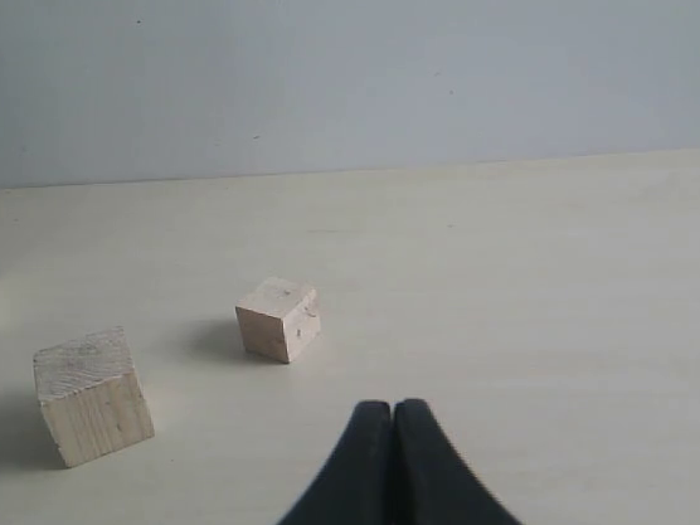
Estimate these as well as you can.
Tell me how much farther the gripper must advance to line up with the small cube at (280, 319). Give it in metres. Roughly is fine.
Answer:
0.26 metres or so.
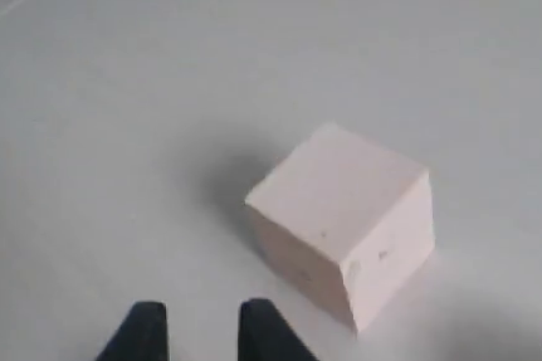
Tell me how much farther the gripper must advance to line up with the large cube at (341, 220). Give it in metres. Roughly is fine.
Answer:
0.23 metres or so.
